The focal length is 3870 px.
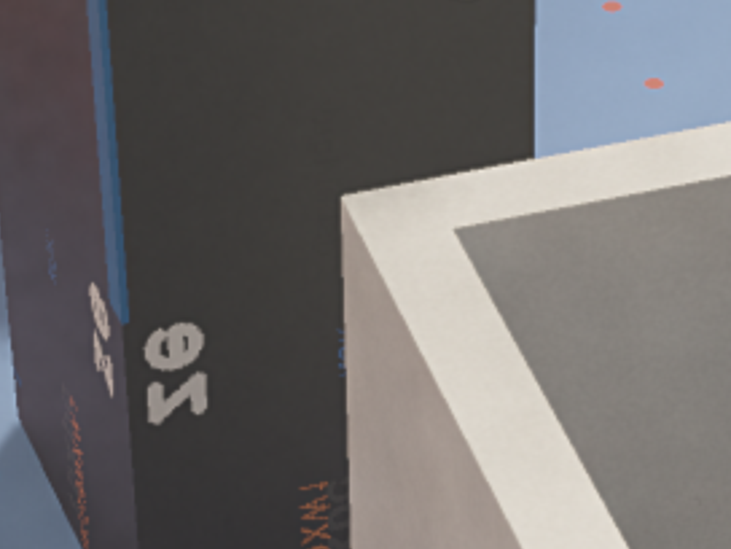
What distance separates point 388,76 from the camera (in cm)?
56.3

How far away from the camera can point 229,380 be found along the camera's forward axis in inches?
23.00

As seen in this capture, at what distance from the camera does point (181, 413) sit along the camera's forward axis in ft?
1.917

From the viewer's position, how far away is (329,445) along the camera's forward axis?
59.8 cm

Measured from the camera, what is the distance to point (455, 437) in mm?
477

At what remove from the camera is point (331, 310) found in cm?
58.4
